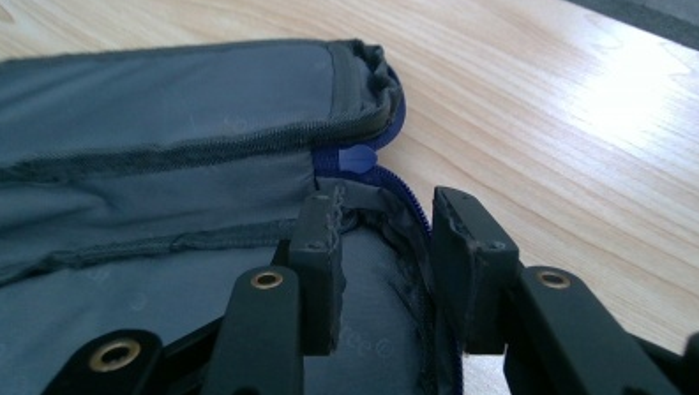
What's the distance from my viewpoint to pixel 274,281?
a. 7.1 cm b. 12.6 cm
a
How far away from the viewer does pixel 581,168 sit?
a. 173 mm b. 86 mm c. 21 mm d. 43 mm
a
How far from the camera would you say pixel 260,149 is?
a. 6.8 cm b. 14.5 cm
b
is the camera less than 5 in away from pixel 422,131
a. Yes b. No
b
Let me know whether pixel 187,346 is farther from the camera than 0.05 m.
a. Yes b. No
a
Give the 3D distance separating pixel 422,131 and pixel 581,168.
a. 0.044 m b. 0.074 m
b
